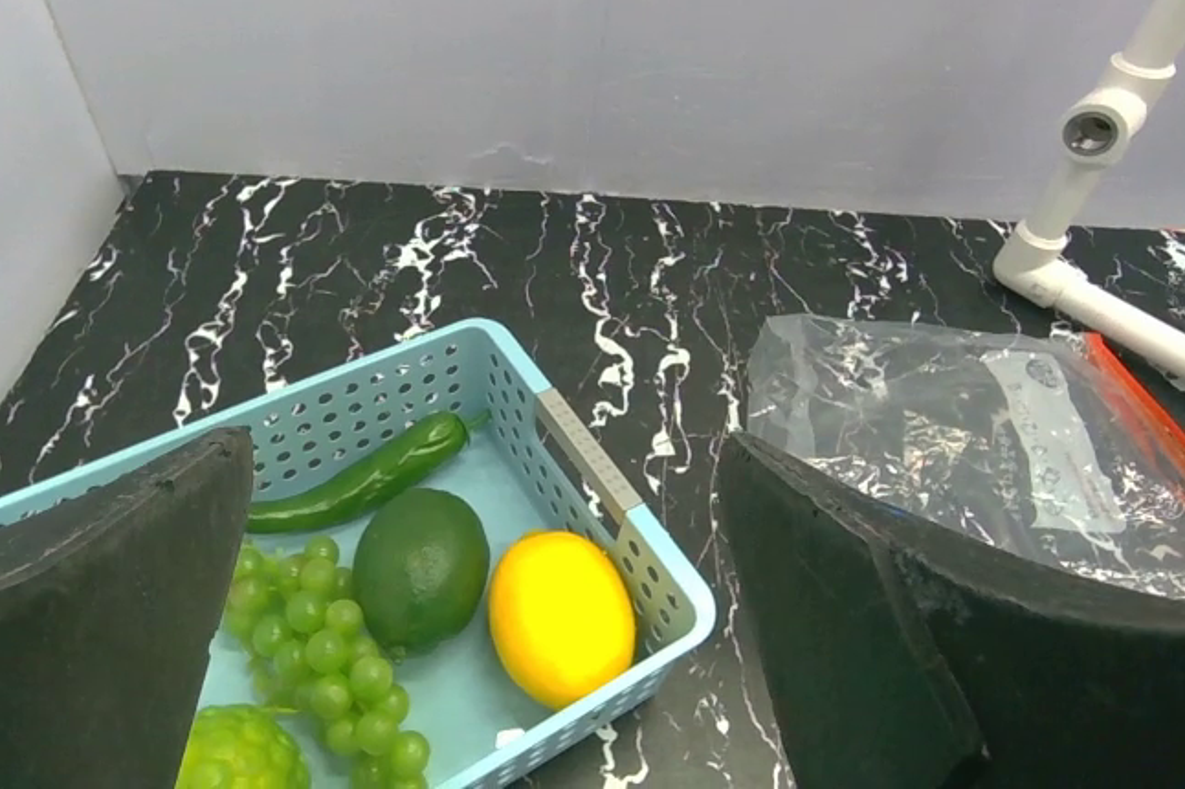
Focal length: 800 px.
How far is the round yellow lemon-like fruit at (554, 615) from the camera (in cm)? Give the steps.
Real span ~ 6.5 cm
Opposite edges: (495, 648), (621, 580)
Span in pixels = sqrt((621 - 495)**2 + (648 - 580)**2) = 143 px
Distance from the camera = focal length * real span / span in pixels = 800 * 6.5 / 143 = 36.4 cm
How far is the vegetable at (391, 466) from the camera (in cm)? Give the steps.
Real span ~ 12.5 cm
Opposite edges: (261, 533), (466, 428)
Span in pixels = sqrt((466 - 261)**2 + (533 - 428)**2) = 230 px
Distance from the camera = focal length * real span / span in pixels = 800 * 12.5 / 230 = 43.5 cm
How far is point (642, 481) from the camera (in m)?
0.472
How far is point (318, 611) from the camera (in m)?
0.364
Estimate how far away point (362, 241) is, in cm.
61.9
